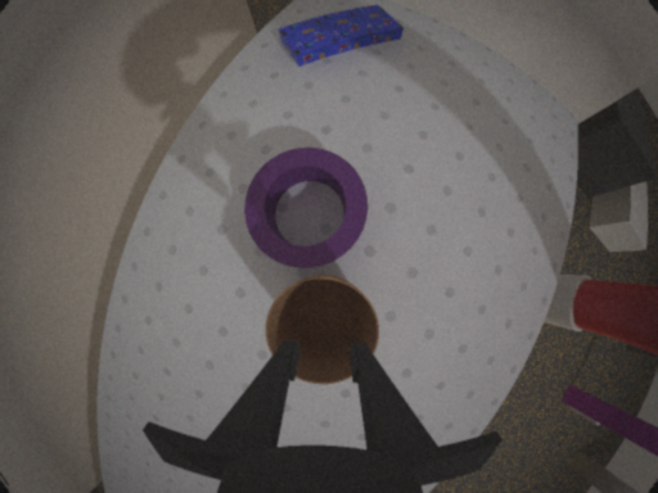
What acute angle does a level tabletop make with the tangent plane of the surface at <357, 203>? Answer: 0 deg
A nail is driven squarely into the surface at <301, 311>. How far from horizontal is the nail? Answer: 89 deg
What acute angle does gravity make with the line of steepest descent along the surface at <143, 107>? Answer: 0 deg
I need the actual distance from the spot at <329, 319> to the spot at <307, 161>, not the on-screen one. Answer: 164 millimeters
